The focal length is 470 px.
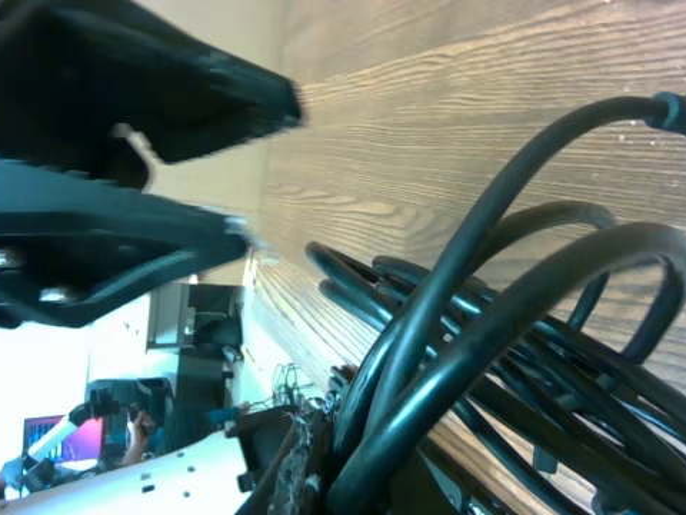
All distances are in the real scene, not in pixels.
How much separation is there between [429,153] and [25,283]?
38.3 cm

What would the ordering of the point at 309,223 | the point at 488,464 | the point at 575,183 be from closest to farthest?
the point at 575,183, the point at 488,464, the point at 309,223

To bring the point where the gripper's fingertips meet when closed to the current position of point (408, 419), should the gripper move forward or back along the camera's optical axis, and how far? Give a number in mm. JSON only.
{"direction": "back", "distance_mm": 32}

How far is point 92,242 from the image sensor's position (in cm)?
13.0

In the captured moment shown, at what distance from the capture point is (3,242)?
0.403ft

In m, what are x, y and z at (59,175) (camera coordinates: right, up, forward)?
(-0.067, 0.019, 0.112)

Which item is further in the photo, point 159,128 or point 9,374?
point 9,374

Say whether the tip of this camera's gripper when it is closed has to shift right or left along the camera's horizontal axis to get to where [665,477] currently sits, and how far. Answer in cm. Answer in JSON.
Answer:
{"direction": "right", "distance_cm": 6.1}

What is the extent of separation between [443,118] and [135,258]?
1.210ft

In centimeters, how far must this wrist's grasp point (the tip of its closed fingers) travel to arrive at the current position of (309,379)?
59.8

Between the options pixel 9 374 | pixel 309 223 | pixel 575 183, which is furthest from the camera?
pixel 9 374

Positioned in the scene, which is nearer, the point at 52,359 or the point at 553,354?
the point at 553,354

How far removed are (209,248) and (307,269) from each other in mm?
583

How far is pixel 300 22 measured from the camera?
79.7 centimetres

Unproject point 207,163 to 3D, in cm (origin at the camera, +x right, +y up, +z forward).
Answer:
(-24.7, 17.2, 86.5)

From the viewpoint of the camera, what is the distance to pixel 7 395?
352.2 centimetres

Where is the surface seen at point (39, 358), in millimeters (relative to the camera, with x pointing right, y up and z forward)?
(-2277, -757, 3584)

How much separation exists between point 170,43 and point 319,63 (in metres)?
0.621

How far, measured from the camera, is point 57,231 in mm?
113

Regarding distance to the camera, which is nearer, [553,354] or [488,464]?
[553,354]

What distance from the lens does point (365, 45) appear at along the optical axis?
58.7 cm

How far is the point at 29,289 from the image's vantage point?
0.447 feet

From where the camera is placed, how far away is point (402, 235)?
0.489 metres

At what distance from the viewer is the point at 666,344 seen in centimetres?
25.2

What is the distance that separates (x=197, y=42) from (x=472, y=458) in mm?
364

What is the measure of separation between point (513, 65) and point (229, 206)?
64.1 centimetres

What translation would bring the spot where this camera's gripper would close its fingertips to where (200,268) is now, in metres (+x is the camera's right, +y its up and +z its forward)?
(-0.043, 0.031, 0.033)
